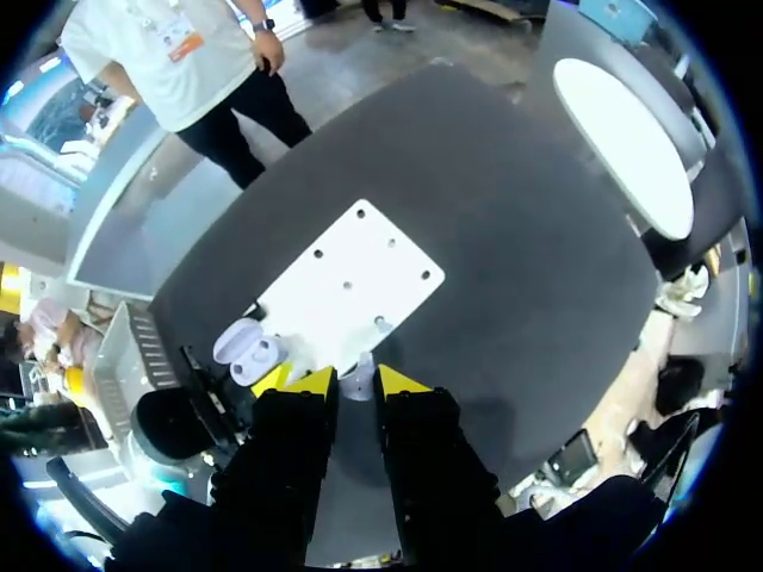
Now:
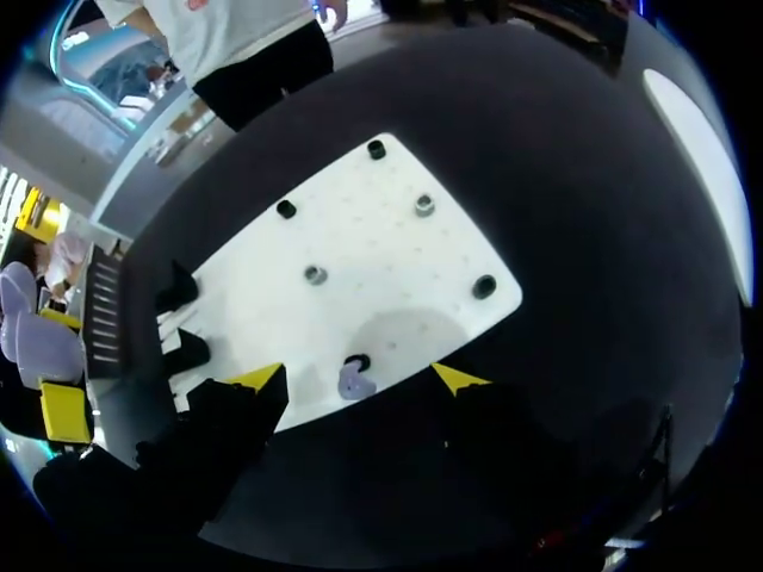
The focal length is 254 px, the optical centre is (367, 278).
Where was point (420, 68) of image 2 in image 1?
[371, 137]
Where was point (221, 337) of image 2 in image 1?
[293, 334]
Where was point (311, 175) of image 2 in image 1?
[323, 230]
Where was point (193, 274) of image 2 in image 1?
[253, 303]
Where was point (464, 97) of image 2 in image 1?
[403, 163]
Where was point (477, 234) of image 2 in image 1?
[419, 253]
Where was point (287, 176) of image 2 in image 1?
[306, 231]
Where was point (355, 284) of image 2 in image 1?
[368, 286]
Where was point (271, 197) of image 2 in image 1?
[299, 245]
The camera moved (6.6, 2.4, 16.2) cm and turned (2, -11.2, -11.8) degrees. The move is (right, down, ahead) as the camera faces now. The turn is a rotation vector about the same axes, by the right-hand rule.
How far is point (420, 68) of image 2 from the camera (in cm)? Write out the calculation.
Match in image 1: (371, 137)
Lens distortion: too large to triangulate
Depth by eye ≈ 20.0 cm
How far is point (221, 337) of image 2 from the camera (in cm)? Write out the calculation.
Match in image 1: (293, 334)
Lens distortion: too large to triangulate
Depth by eye ≈ 17.1 cm
